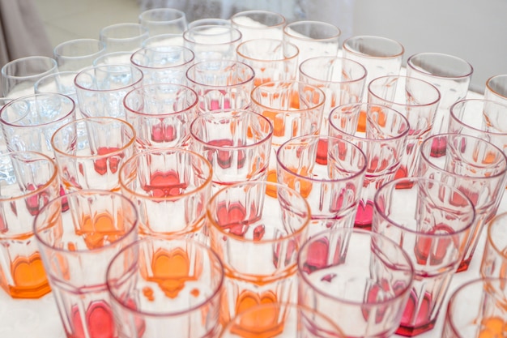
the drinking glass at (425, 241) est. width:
0.077m
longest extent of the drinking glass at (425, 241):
0.122m
